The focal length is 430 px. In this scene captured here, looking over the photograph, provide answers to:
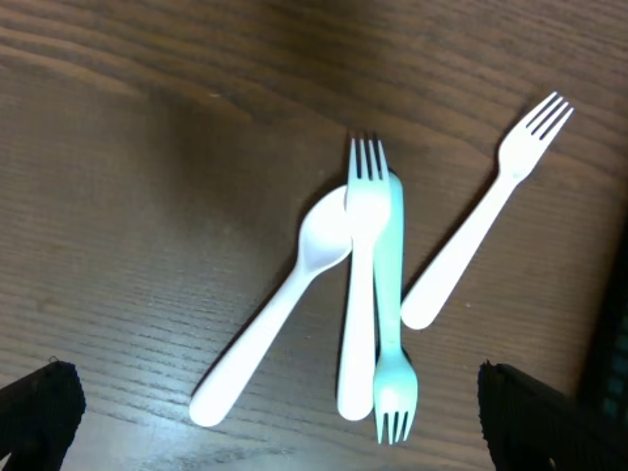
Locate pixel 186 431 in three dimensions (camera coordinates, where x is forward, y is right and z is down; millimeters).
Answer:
(235, -73, 111)

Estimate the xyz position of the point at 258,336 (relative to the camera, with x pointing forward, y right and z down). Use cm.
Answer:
(23.6, -3.2, 5.7)

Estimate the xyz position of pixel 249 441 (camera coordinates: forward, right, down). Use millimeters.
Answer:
(242, -38, 119)

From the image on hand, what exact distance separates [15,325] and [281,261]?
0.493ft

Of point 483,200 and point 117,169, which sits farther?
point 483,200

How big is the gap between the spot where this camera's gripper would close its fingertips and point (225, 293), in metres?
0.15

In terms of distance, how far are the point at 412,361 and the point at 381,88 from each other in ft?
0.54

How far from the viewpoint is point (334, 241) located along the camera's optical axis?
24.0 centimetres

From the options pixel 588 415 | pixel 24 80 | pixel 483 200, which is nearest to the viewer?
pixel 588 415

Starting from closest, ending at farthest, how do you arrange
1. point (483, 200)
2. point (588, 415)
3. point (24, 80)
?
point (588, 415), point (24, 80), point (483, 200)

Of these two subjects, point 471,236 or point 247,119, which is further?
point 471,236

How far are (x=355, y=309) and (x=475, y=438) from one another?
0.373 ft

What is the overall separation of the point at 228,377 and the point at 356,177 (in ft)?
0.43

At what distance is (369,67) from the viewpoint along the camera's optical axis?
25.1cm

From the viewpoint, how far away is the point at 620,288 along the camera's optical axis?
0.28m

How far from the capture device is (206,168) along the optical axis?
0.768 ft

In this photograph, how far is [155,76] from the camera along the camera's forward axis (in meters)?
0.23

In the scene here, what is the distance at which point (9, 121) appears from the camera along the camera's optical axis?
213 millimetres

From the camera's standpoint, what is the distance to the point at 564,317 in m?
0.28

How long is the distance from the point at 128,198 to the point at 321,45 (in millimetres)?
140

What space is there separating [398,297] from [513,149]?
0.371 feet

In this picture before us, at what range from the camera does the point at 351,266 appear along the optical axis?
249 millimetres

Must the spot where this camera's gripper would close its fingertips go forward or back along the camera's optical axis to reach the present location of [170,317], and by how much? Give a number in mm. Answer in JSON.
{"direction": "forward", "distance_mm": 137}

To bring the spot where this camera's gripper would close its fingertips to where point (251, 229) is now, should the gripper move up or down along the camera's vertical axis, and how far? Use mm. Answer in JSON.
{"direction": "up", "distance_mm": 37}

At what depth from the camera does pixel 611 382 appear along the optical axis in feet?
0.85

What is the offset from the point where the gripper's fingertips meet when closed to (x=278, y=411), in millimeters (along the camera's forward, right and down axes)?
(150, -11, 68)

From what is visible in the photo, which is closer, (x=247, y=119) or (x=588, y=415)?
(x=588, y=415)
